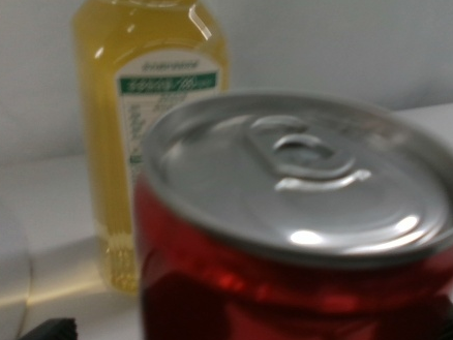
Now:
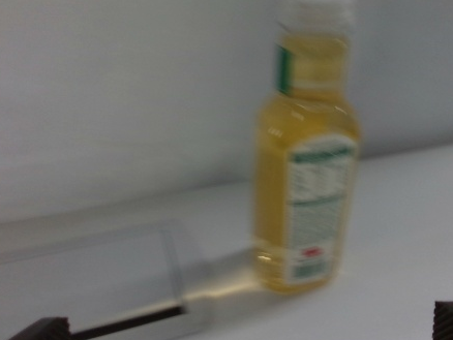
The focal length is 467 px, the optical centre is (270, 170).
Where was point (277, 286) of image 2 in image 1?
[130, 286]
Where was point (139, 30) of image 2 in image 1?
out of view
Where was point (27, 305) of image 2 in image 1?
out of view
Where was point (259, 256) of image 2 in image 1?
[103, 245]
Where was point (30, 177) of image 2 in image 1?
out of view
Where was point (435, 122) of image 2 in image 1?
[345, 90]
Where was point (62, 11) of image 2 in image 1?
out of view
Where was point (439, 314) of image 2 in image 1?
on the gripper
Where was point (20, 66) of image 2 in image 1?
out of view
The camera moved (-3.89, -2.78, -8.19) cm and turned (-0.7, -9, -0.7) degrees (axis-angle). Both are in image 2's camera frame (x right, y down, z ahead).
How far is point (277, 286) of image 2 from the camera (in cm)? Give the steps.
In image 1: (130, 286)
Lens distortion: small
Without the rotation = (130, 286) rotated by (0.7, 9, 0.7) degrees = (206, 275)
Shift in x = 206 - 277 = -71 px
Pixels from centre = 206 - 270 = -64 px
Depth = (focal length * move right - pixels from centre * move ahead) / shift = (467 * (-3.89) - (-64) * (-8.19)) / (-71) = (-1816.63 - 524.16) / (-71) = -2340.79 / (-71) = 33.0 cm
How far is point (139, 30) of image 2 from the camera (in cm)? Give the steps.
In image 1: out of view, so can't triangulate
Depth ~ 33.0 cm
